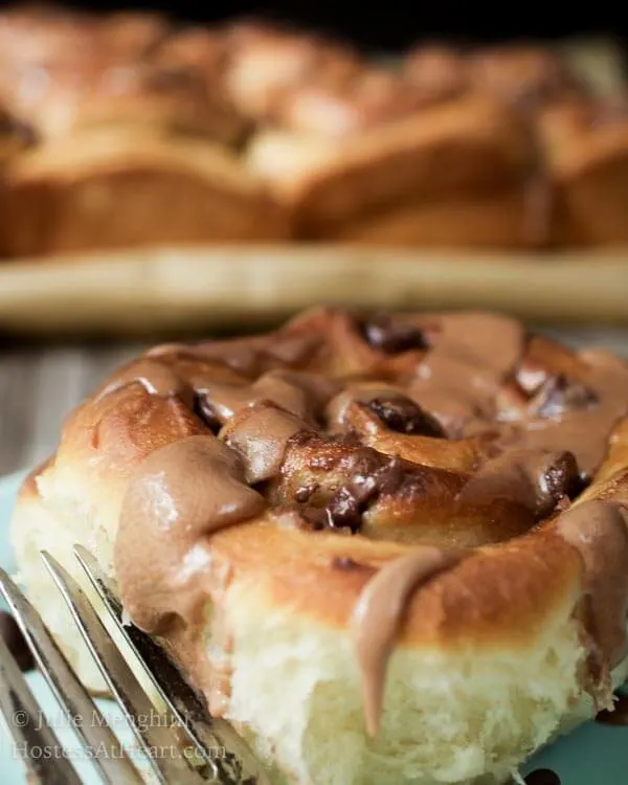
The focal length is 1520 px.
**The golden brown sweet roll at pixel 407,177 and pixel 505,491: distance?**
20.3 centimetres

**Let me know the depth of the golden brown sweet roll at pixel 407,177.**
46.3 centimetres

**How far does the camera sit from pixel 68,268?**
45.1 centimetres

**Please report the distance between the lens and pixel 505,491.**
27.9 centimetres

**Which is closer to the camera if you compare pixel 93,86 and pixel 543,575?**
pixel 543,575

